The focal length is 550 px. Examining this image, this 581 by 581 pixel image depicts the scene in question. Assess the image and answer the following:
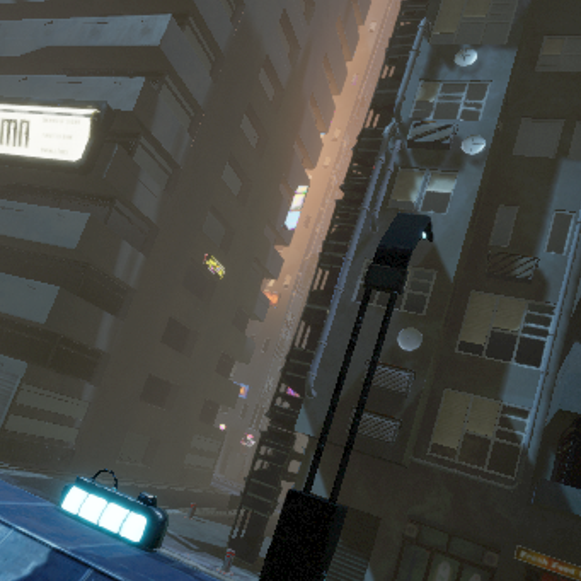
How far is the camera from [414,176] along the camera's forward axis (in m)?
16.5

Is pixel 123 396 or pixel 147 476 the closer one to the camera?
pixel 123 396

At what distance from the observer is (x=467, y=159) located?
1606cm

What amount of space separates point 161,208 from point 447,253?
13935 mm

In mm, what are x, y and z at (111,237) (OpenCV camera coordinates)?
(-7200, -1999, 21954)

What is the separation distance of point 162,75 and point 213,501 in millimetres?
19796

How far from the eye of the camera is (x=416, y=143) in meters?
16.5

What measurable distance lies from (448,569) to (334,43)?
34.2 m

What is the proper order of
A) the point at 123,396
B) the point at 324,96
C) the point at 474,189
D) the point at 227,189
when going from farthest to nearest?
1. the point at 324,96
2. the point at 227,189
3. the point at 123,396
4. the point at 474,189

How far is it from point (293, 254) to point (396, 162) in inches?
1296

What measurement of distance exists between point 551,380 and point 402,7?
14098 mm

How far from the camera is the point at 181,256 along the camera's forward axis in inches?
1042

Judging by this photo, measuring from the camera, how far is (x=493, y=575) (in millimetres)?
13378

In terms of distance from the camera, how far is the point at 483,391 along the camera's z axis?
48.9 feet

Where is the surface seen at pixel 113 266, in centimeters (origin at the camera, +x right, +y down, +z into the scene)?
(-728, -87, 2228)

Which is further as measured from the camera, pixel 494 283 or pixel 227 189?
pixel 227 189

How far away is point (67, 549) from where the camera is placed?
451 cm

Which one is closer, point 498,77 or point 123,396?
point 498,77

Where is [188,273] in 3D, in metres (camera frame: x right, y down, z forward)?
(-5.33, -0.74, 28.25)

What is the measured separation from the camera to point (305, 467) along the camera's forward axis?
51.1 feet

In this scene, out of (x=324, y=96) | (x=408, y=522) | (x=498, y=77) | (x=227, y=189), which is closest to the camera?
(x=408, y=522)

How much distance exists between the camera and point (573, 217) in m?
16.1

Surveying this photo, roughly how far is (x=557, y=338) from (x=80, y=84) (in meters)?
20.7
